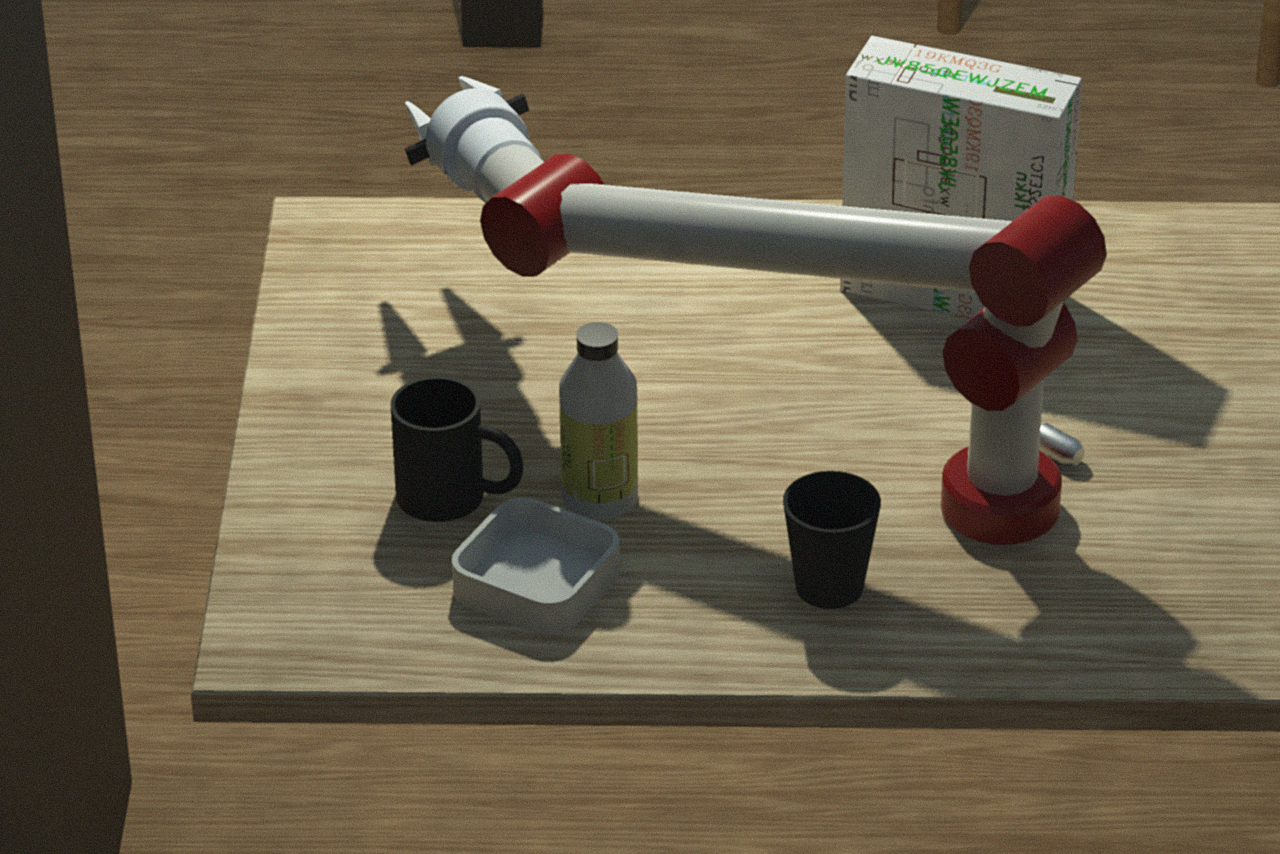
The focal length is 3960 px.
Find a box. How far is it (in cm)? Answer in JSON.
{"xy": [953, 145], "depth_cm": 300.4}
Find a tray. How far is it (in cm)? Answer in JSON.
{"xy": [536, 566], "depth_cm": 285.5}
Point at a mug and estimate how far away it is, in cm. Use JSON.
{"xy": [444, 450], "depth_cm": 286.1}
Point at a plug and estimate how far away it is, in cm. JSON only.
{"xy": [1060, 446], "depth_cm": 293.6}
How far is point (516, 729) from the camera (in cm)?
370.7
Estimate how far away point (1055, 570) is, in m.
2.852
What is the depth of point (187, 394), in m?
4.122
